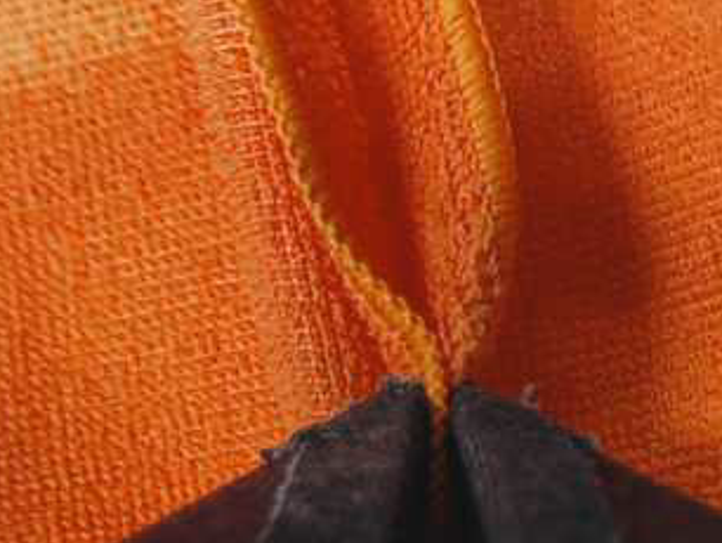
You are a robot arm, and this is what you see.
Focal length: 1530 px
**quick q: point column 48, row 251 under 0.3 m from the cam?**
yes

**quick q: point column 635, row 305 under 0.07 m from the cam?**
no

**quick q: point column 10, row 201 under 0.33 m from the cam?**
yes

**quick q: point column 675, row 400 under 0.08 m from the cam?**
no

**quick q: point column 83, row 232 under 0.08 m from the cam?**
no

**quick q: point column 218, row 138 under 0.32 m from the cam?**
yes

